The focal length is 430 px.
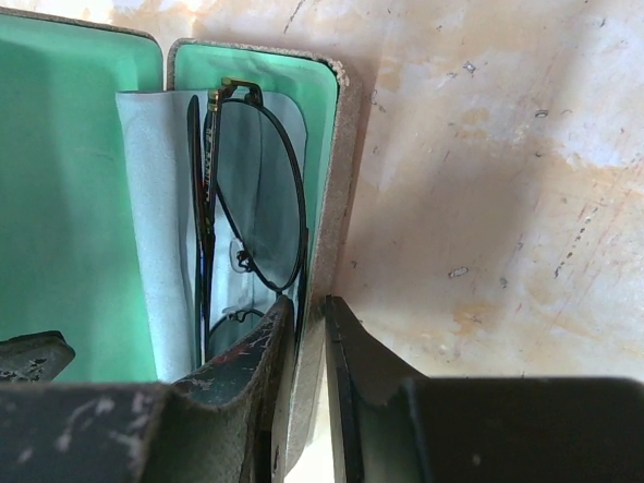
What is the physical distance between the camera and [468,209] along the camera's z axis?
123 millimetres

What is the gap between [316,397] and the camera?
0.170 meters

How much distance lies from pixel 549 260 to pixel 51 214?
141 mm

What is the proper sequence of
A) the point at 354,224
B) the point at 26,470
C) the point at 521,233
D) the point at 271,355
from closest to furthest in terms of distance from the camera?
the point at 26,470 → the point at 271,355 → the point at 521,233 → the point at 354,224

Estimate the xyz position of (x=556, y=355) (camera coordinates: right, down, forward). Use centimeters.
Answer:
(6.8, 3.3, 12.2)

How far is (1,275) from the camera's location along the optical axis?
0.110 metres

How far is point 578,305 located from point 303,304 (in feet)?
0.271

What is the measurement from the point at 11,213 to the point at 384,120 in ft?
0.342

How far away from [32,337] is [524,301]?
5.57 inches

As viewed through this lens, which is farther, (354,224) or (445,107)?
(354,224)

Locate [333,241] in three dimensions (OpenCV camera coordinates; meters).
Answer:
(0.004, 0.000, 0.142)

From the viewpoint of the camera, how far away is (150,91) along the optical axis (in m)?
0.147

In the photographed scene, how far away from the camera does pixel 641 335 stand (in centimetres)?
11.0

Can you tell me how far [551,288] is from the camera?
118mm

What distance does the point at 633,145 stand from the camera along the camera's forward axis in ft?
0.329

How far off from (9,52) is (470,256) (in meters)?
0.129

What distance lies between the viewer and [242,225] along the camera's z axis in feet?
0.505

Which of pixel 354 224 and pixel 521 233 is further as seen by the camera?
pixel 354 224

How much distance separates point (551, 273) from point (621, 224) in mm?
21

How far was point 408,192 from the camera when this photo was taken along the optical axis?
13.1 cm

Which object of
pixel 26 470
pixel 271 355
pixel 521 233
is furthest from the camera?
pixel 521 233

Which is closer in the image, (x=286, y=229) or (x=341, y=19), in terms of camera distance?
(x=341, y=19)

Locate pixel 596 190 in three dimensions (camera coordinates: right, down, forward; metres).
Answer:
(0.069, -0.013, 0.107)
